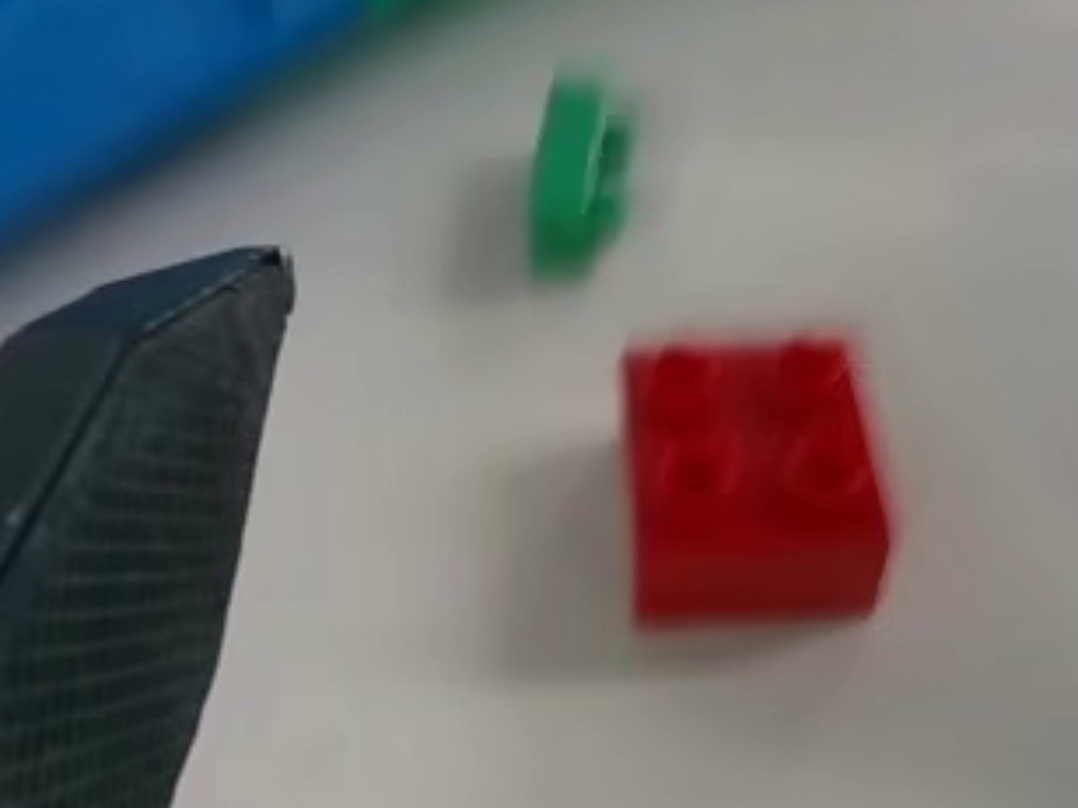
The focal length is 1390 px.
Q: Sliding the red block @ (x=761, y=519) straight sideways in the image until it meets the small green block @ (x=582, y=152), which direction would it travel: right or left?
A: Left.
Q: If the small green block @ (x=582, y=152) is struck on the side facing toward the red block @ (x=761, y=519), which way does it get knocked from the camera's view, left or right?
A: Left.
